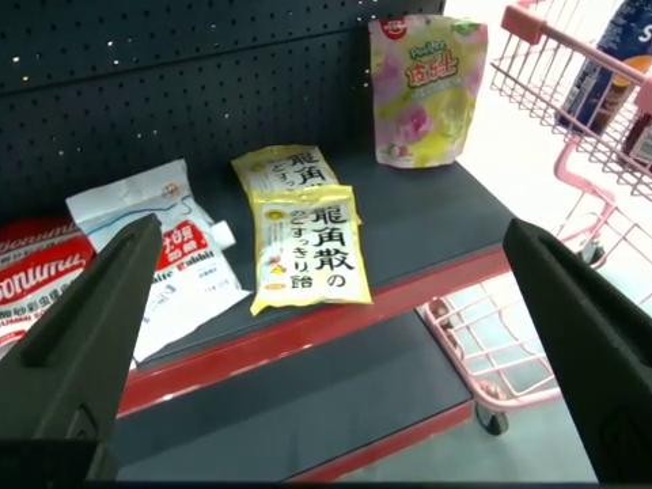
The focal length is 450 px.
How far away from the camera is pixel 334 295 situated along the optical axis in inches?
18.76

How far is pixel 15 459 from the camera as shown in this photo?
59mm

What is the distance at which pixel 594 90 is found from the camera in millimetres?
538

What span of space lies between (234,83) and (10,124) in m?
0.27

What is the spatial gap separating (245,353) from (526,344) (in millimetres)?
799

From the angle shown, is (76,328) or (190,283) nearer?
(76,328)

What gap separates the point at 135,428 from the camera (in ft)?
2.50

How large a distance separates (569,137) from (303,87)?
13.80 inches

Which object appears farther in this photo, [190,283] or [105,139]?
[105,139]

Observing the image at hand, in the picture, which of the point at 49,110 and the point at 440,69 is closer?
the point at 49,110

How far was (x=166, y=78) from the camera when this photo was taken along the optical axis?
53.6 cm

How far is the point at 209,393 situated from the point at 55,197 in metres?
0.45

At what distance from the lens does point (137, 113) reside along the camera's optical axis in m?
0.55

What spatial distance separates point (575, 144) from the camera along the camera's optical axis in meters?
0.57

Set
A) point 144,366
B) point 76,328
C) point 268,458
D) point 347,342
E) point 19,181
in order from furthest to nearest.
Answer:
point 347,342 → point 268,458 → point 19,181 → point 144,366 → point 76,328

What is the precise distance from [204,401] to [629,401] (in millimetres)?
821

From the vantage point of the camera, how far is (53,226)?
548mm

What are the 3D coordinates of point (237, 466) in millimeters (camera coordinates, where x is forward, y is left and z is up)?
(735, 152, -376)

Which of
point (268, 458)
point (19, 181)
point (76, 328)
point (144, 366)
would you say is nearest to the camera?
point (76, 328)

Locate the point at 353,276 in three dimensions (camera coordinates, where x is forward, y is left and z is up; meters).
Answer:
(0.495, -0.029, -0.036)

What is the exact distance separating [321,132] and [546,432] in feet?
2.46

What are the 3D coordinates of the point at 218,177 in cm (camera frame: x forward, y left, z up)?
(63.2, 15.6, 9.6)

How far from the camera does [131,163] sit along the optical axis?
23.09 inches
